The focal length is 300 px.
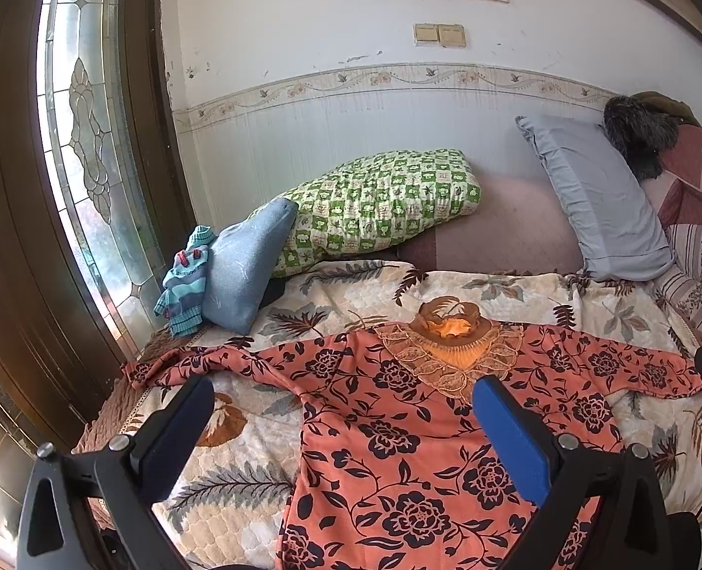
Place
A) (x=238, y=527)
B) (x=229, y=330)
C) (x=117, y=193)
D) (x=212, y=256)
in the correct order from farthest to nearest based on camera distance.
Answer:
(x=117, y=193) → (x=212, y=256) → (x=229, y=330) → (x=238, y=527)

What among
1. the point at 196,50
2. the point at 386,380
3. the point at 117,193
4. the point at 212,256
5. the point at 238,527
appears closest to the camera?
the point at 238,527

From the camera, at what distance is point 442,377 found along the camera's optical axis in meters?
0.464

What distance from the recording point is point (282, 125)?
100.3 cm

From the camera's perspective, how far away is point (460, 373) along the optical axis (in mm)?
466

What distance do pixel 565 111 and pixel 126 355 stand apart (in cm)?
178.2

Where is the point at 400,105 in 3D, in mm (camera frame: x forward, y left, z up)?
(897, -174, 614)

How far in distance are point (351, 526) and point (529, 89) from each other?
49.04 inches

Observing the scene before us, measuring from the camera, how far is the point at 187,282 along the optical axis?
0.612 m

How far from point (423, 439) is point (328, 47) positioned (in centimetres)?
115.8

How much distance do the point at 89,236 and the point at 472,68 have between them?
1367 mm

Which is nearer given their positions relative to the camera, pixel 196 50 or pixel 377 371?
pixel 377 371

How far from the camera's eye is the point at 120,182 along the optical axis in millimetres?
775

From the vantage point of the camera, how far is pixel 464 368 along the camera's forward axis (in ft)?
1.559

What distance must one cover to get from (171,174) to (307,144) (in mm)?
571

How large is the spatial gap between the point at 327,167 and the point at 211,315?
715 mm

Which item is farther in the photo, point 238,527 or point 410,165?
point 410,165

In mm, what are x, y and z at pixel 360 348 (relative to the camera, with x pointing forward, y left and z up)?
(526, -17, -112)

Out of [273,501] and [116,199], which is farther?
[116,199]

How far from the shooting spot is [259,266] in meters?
0.650

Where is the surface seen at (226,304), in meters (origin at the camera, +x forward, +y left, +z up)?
(0.614, 0.268, -0.042)

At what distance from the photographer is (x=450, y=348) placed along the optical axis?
51.7 cm

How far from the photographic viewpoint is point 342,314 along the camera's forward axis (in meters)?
0.639
